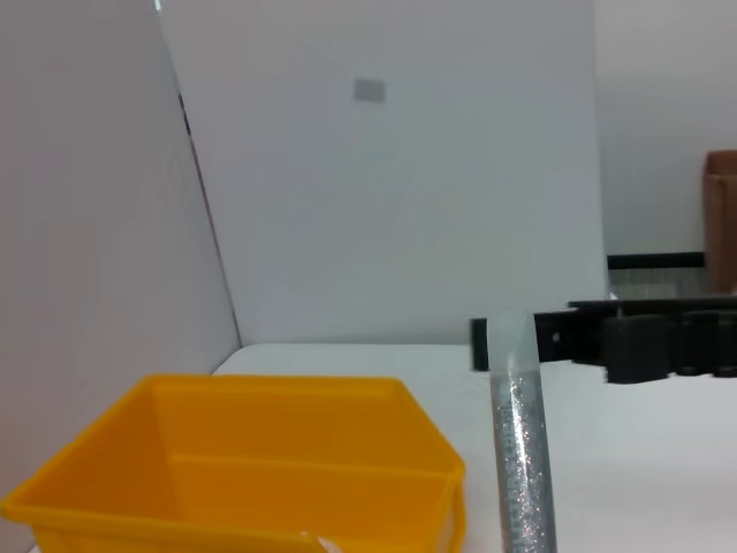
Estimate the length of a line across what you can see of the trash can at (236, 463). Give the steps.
Real size ~ 24.2 cm
Edge pixels: (45, 463), (463, 463)
Apparent size = 463 - 45 = 418 px
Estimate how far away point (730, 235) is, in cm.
228.4
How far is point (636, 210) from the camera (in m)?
2.566
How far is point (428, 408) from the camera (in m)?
0.611
